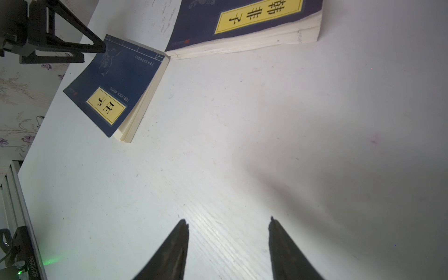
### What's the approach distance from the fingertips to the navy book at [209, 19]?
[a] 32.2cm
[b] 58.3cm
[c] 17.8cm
c

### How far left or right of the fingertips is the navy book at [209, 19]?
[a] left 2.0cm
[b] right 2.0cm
a

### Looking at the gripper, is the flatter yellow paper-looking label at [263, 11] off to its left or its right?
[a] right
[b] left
a

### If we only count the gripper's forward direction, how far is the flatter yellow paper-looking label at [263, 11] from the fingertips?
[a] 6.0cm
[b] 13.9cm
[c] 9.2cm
b

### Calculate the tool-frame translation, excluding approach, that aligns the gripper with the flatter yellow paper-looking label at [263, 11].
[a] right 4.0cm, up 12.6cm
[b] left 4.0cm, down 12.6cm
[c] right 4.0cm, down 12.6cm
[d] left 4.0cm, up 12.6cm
a

